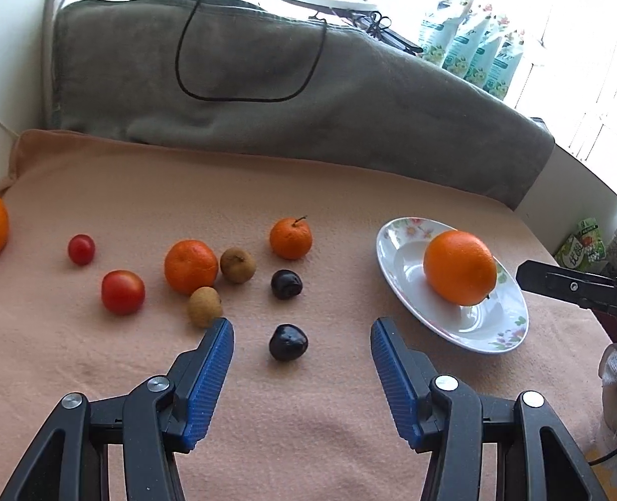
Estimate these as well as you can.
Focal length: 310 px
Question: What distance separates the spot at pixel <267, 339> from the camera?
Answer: I'd say 207 millimetres.

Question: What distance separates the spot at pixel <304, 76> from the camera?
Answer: I'd say 315 millimetres.

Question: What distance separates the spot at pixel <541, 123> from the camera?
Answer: I'd say 439 millimetres.

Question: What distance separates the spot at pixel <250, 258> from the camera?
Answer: I'd say 230 millimetres.

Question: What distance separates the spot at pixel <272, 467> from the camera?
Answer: I'd say 139 millimetres.

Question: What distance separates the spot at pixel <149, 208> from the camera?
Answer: I'd say 269 millimetres.

